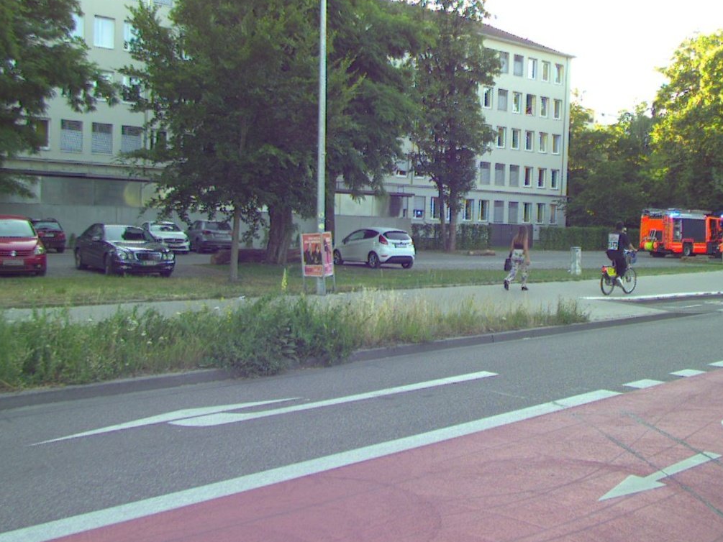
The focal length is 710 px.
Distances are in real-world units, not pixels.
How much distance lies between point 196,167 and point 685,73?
6231 centimetres

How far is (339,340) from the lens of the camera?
892cm

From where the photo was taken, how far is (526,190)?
212ft

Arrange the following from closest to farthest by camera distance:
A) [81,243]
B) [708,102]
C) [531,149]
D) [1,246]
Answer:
[1,246] → [81,243] → [708,102] → [531,149]

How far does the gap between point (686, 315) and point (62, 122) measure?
1541 inches

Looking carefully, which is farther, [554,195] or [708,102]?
[554,195]

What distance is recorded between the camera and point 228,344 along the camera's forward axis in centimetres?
809

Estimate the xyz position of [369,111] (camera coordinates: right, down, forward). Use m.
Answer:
(0.28, -5.20, 23.87)

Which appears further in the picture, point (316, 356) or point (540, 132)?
point (540, 132)

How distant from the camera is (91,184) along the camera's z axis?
35409 millimetres

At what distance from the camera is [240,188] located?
16220 millimetres

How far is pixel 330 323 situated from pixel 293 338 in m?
0.59

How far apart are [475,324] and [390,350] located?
80.3 inches

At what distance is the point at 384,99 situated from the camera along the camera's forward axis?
22.5 meters

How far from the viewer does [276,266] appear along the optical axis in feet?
79.0

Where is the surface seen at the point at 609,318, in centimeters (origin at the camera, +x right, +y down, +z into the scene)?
(447, 81, 1283)

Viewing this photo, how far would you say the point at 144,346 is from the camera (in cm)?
797

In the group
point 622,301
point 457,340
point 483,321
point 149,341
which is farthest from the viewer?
point 622,301

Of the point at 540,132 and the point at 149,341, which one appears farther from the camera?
the point at 540,132

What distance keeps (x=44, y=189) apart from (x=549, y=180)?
46110 mm

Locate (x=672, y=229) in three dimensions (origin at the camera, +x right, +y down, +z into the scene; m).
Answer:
(20.45, -2.64, 46.62)

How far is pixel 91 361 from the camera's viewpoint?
7301 millimetres

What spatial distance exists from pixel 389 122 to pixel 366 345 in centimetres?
1762
